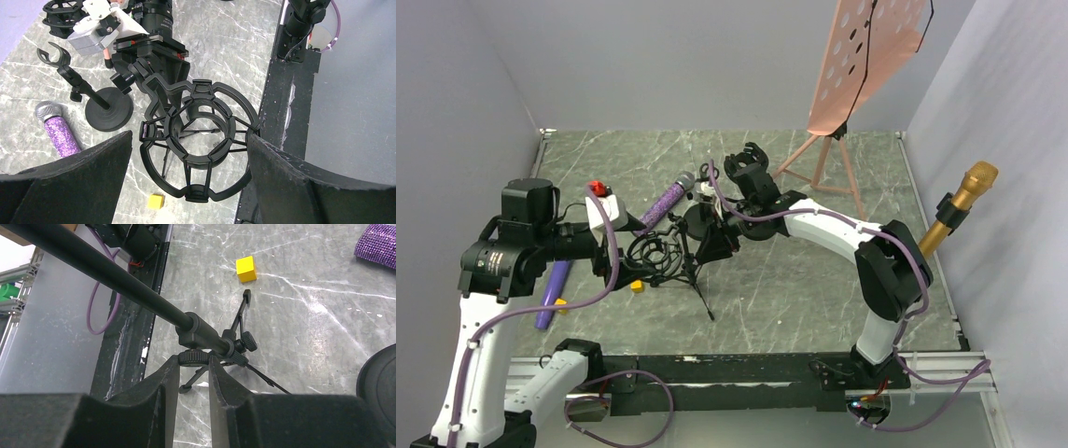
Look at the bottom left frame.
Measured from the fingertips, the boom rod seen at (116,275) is 3.3 inches away.
